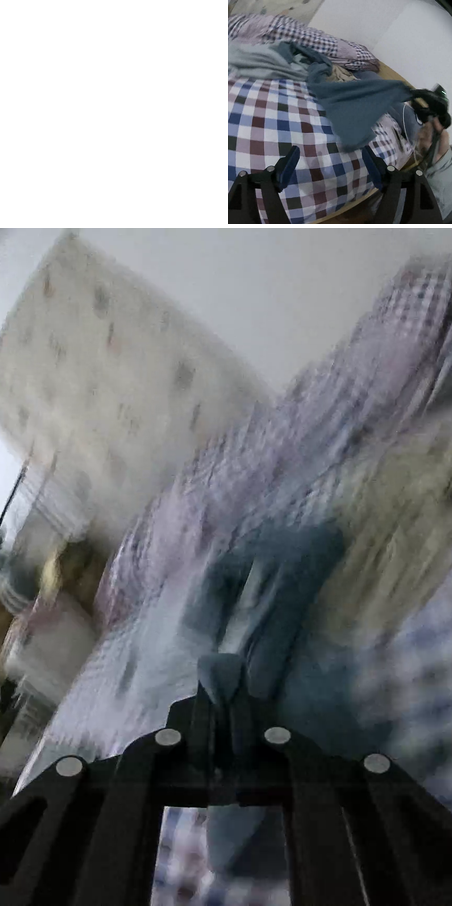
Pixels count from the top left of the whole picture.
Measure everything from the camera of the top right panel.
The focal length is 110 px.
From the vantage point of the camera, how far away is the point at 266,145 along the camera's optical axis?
0.452 feet

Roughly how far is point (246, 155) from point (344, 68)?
1.12 metres

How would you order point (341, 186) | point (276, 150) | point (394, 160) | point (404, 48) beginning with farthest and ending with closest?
point (404, 48)
point (394, 160)
point (341, 186)
point (276, 150)

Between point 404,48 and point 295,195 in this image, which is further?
point 404,48

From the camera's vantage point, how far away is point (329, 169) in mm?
180

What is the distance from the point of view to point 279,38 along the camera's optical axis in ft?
1.84

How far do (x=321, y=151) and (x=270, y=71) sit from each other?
0.934 ft

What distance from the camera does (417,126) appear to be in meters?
0.62

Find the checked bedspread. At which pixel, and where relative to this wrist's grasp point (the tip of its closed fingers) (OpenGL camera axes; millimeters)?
(263, 131), offset (-121, 12, -21)

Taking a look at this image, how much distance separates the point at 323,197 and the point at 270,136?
14.6 centimetres

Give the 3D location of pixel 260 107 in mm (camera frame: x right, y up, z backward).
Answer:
(-161, 12, -174)

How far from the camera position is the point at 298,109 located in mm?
230

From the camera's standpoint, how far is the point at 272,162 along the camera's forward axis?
0.13 m

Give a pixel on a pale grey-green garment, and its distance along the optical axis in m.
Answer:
[251, 60], 0.225 m

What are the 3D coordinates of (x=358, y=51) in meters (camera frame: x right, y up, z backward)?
(0.219, 0.653, -1.012)

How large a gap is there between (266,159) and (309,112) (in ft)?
0.48

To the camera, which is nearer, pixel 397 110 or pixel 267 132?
pixel 267 132

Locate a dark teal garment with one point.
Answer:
(354,105)

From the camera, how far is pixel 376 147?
1.096 feet

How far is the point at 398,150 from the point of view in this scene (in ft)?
1.53
